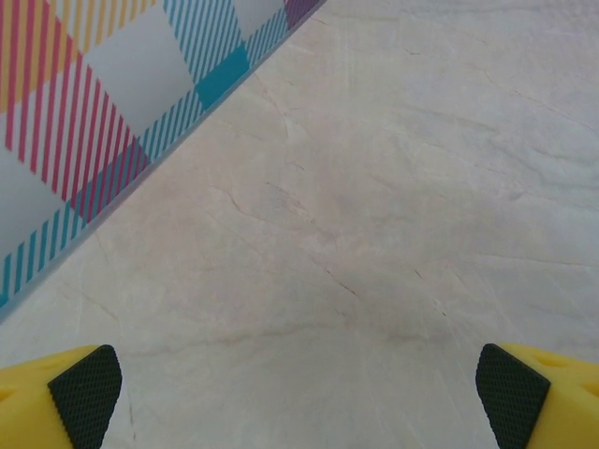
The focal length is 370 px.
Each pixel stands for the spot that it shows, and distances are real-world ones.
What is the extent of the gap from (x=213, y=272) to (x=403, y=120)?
19.0 centimetres

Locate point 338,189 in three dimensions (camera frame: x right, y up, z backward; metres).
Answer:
(0.032, 0.026, -0.266)

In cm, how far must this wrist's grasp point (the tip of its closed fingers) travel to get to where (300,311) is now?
12.8

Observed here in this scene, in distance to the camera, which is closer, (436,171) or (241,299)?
(241,299)

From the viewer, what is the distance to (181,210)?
0.277m

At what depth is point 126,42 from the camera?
0.981 ft

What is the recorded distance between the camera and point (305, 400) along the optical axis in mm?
193

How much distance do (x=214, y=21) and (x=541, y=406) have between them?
1.332ft

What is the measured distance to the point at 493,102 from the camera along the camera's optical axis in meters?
0.291

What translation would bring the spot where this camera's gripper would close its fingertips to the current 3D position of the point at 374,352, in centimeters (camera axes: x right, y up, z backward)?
(4.3, -3.4, -10.8)

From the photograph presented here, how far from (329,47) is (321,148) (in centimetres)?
14.2

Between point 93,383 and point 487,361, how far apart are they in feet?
0.304

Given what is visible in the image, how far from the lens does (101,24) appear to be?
276 millimetres

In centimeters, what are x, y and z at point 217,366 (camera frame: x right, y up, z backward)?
(-4.4, -8.1, -21.0)

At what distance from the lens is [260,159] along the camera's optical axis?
0.294 m

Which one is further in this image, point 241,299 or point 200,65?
point 200,65

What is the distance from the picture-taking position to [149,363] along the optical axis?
0.217 m

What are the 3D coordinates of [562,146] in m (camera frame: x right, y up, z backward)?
(0.190, 0.056, -0.257)

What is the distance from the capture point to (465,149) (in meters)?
0.269

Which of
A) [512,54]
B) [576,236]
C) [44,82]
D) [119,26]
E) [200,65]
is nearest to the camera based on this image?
[576,236]

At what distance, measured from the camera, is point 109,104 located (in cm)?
30.9

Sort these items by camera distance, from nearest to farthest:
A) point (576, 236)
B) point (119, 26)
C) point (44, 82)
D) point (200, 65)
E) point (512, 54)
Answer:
point (576, 236)
point (44, 82)
point (119, 26)
point (512, 54)
point (200, 65)

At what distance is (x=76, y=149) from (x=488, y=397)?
0.326 metres

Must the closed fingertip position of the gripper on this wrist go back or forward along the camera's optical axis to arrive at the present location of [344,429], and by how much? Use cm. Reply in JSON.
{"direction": "forward", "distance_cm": 9.0}

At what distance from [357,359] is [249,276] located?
0.084m

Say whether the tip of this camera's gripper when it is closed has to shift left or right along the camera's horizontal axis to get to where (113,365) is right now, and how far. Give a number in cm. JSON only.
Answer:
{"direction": "left", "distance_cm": 4.6}

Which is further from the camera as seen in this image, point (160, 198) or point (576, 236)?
point (160, 198)
